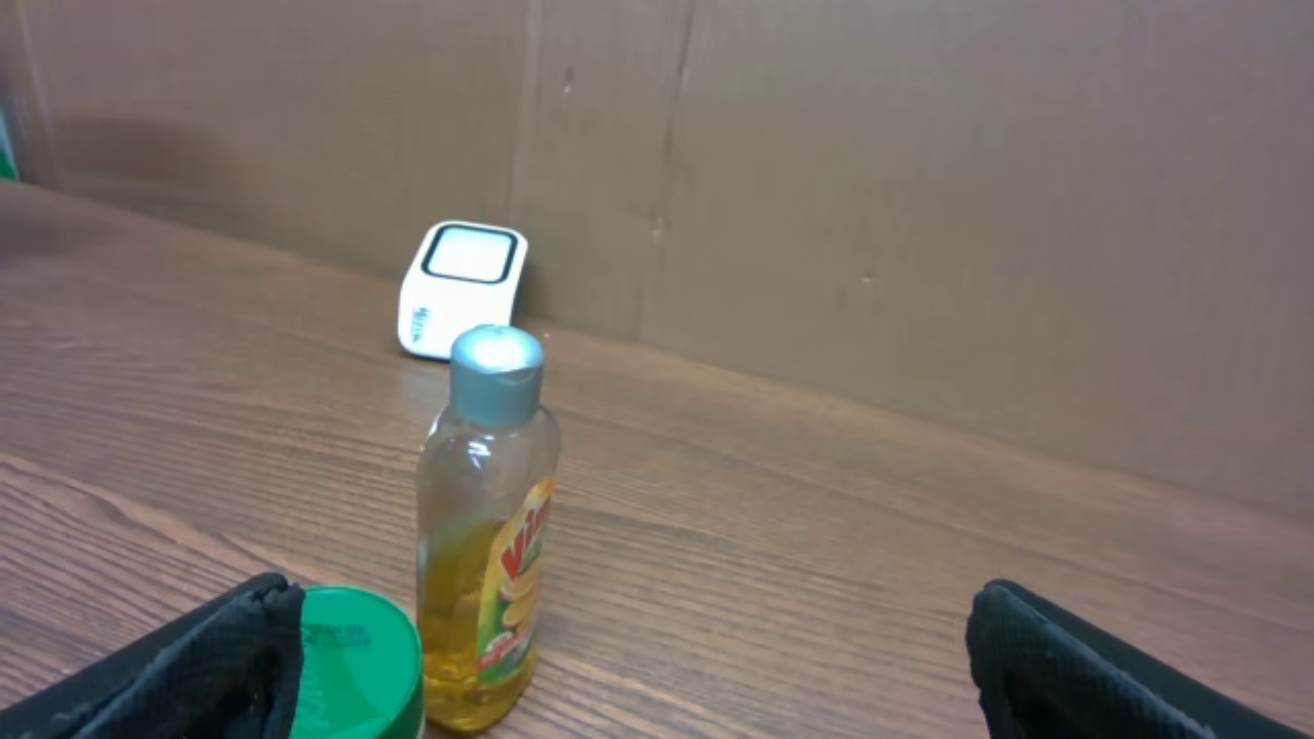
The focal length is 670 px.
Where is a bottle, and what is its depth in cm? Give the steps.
Location: (495, 438)
Edges: (418, 521), (543, 535)
Span in the image = √((543 − 418)² + (535 − 521)²) = 126 px
Real span ≈ 4.4 cm
Depth = focal length × real span ÷ span in the image = 670 × 4.4 ÷ 126 = 23.4 cm
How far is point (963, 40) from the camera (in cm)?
49.7
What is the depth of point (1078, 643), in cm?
7.2
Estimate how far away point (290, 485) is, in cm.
38.5
